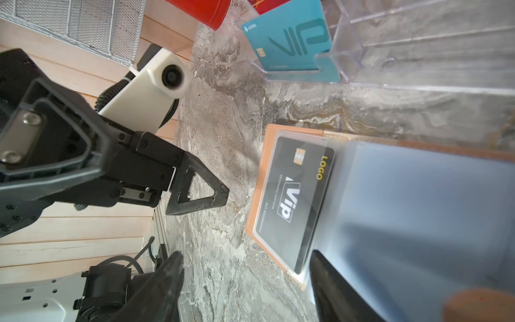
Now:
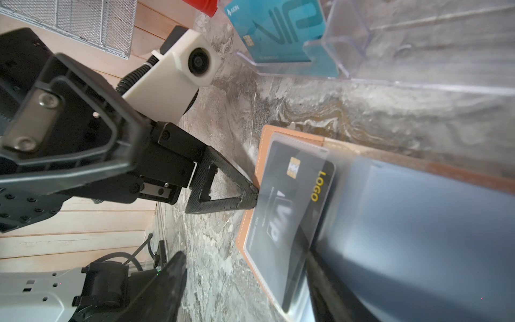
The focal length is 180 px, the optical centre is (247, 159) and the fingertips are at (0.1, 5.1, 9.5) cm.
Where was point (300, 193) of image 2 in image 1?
[306, 176]
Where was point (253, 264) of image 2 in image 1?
[266, 245]
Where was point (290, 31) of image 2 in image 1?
[301, 46]
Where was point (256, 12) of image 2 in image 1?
[272, 30]
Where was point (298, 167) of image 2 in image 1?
[304, 155]
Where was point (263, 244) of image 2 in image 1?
[274, 224]
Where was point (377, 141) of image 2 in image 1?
[372, 130]
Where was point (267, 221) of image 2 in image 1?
[277, 204]
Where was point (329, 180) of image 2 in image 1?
[331, 162]
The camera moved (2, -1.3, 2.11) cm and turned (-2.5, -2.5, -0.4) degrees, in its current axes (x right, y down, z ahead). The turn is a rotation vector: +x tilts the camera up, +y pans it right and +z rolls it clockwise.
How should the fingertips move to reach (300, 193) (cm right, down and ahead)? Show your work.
In image 1: (306, 176)
Lens distortion: small
With the camera's turn undone = (306, 176) rotated by (2.5, 2.5, 0.4) degrees = (315, 169)
Shift in y = 169 - 193 = -24 px
Pixels from centre = 169 - 159 = 10 px
Depth = (focal length * move down - pixels from centre * move ahead) / shift = (180 * (-1.3) - 10 * 2.11) / (-24) = (-234 - 21.1) / (-24) = -255.1 / (-24) = 10.6 cm
Right of the camera = (x - centre x) * depth / focal length = (300 - 247) * 10.6 / 180 = 3.1 cm
Down from the camera = (y - centre y) * depth / focal length = (193 - 159) * 10.6 / 180 = 2.0 cm
Offset = (right, down, depth) - fingertips = (3.1, 2.0, 10.6) - (0.1, 5.1, 9.5) = (3.0, -3.1, 1.1) cm
Between the fingers? no
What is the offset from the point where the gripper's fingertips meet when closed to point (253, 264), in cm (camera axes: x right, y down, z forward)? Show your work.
In image 1: (266, 245)
Lens distortion: small
With the camera's turn undone = (266, 245) rotated by (2.5, 2.5, 0.4) degrees = (273, 236)
Shift in y = 236 - 264 = -28 px
Pixels from centre = 236 - 159 = 77 px
Depth = (focal length * move down - pixels from centre * move ahead) / shift = (180 * (-1.3) - 77 * 2.11) / (-28) = (-234 - 162.47) / (-28) = -396.47 / (-28) = 14.2 cm
Right of the camera ≈ 0.5 cm
Down from the camera ≈ 7.8 cm
Offset = (right, down, depth) - fingertips = (0.5, 7.8, 14.2) - (0.1, 5.1, 9.5) = (0.4, 2.7, 4.7) cm
Between the fingers? no
